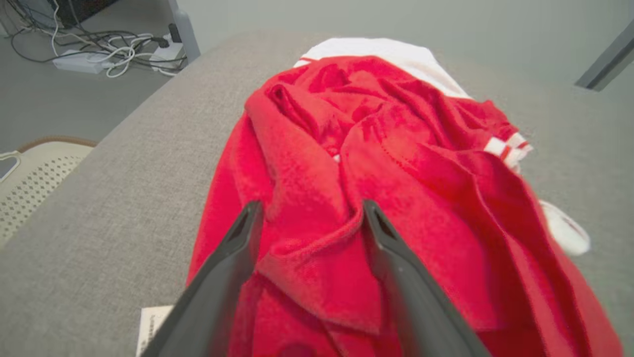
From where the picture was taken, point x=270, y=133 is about 10.4 cm away.
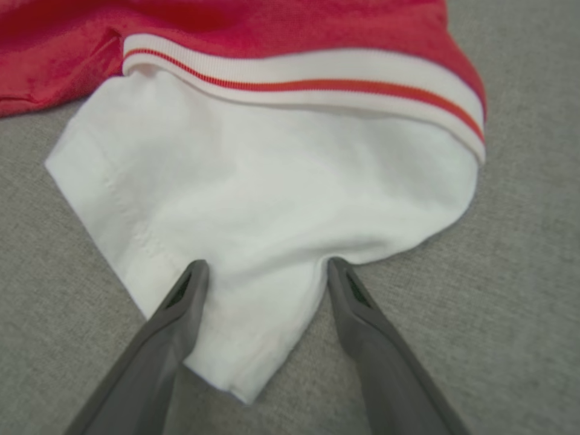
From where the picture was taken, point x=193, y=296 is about 7.8 cm away.
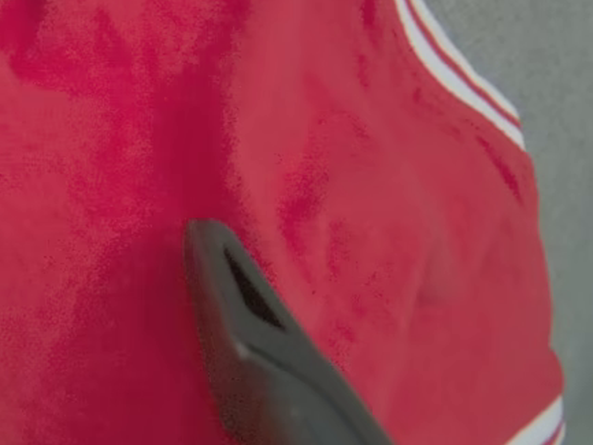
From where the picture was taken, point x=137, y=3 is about 11.7 cm away.
